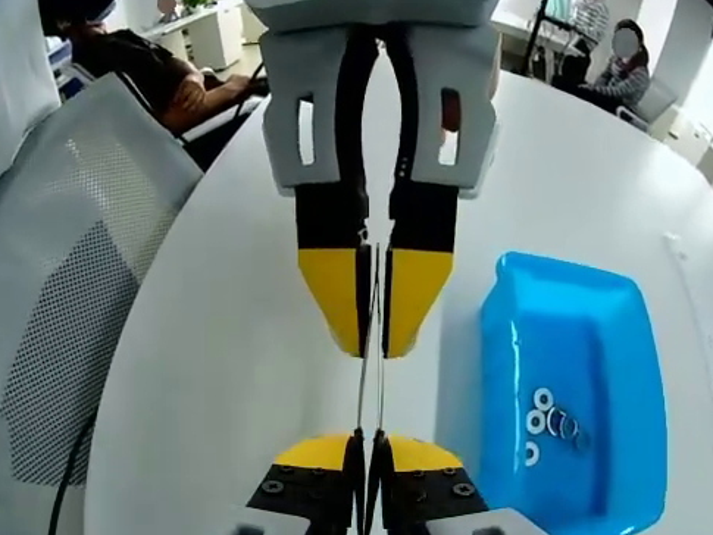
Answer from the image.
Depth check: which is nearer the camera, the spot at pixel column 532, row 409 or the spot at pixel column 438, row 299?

spot at pixel column 532, row 409

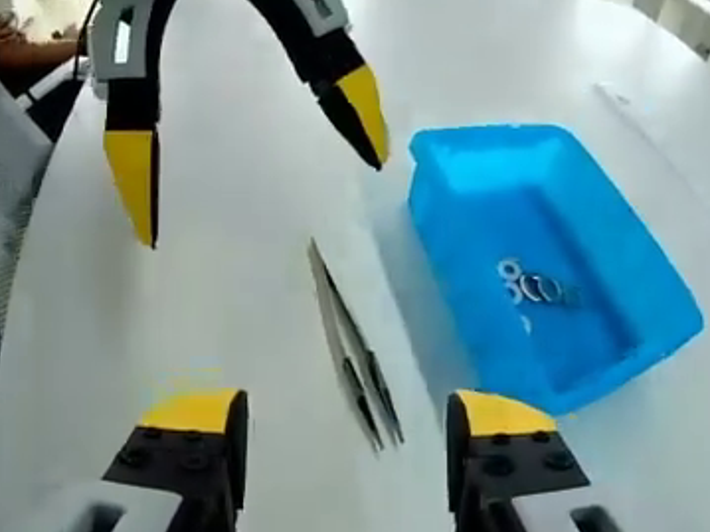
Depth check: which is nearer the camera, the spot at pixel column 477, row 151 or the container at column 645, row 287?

container at column 645, row 287

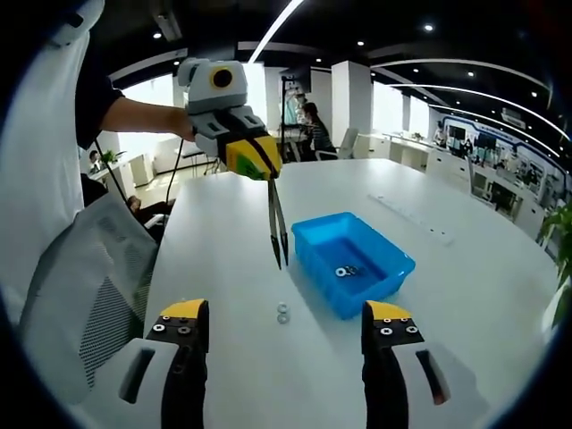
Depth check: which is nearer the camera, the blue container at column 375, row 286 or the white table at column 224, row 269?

blue container

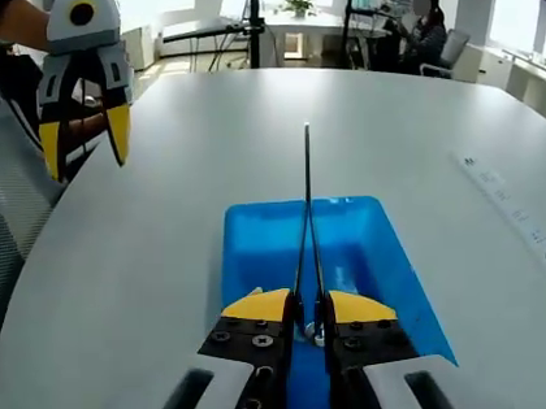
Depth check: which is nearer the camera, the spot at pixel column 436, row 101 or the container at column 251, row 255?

container at column 251, row 255

